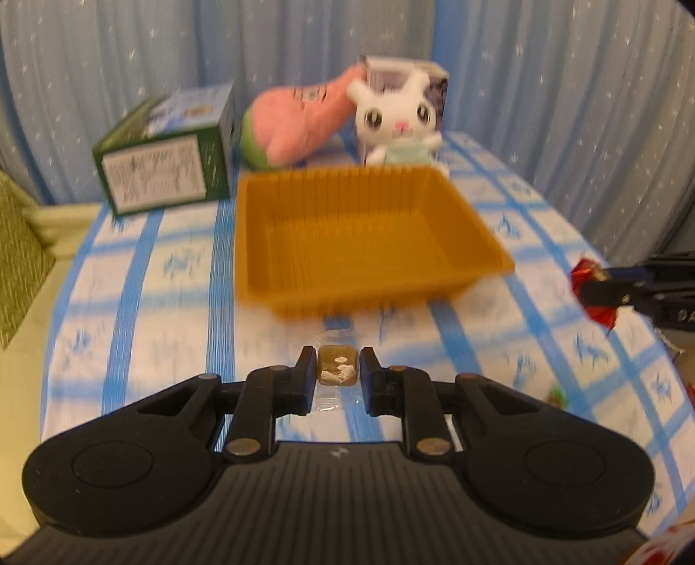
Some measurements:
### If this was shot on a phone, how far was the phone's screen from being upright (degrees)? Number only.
49

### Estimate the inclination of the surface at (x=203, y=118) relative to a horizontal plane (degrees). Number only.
2

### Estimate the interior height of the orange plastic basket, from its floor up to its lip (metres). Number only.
0.067

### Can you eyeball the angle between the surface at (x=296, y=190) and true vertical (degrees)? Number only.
16

